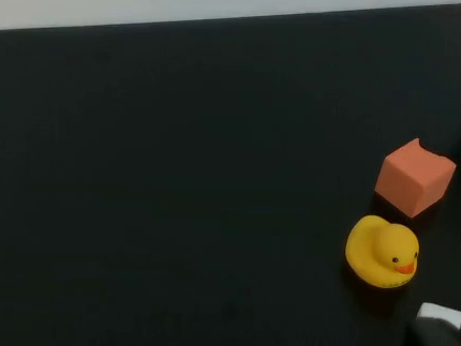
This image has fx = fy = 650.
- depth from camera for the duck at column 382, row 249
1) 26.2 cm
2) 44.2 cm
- 2
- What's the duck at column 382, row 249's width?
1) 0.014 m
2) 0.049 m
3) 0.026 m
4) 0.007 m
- 2
